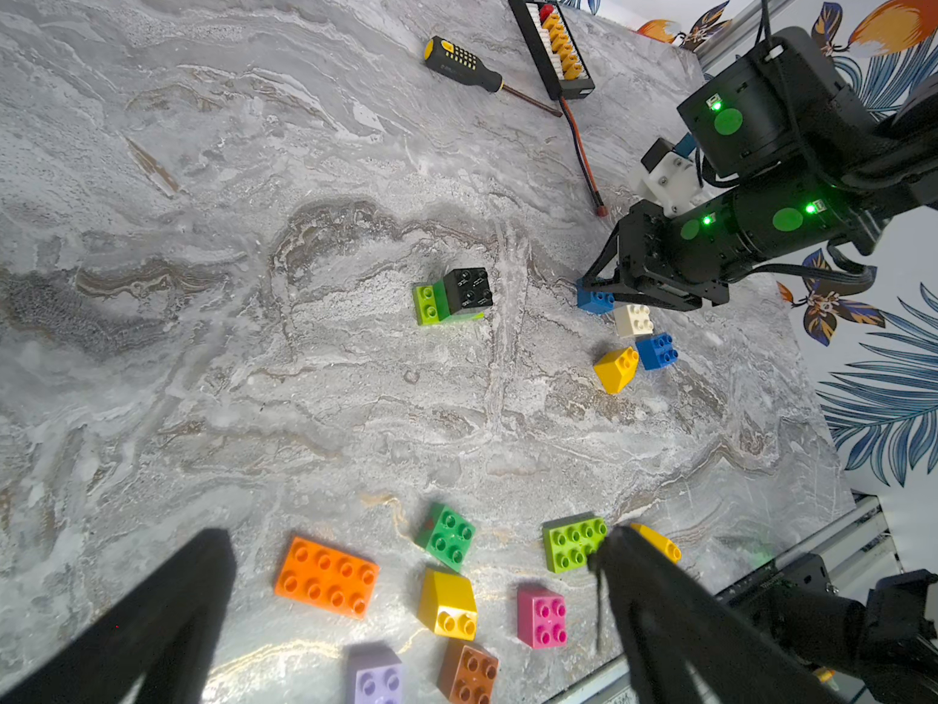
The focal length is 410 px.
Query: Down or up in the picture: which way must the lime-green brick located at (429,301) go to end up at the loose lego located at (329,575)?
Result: down
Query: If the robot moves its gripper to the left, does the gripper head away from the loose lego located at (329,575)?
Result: No.
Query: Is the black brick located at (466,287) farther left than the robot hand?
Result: No.
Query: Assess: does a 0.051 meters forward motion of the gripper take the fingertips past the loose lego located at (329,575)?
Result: No.
